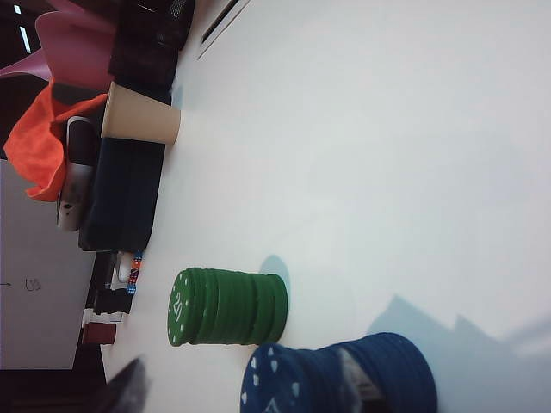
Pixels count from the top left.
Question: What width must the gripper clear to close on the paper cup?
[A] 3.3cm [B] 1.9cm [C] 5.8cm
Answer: [C] 5.8cm

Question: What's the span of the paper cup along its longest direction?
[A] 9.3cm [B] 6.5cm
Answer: [A] 9.3cm

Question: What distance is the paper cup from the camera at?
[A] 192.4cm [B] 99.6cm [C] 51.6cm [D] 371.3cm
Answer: [C] 51.6cm

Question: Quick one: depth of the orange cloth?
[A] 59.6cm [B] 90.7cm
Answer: [A] 59.6cm

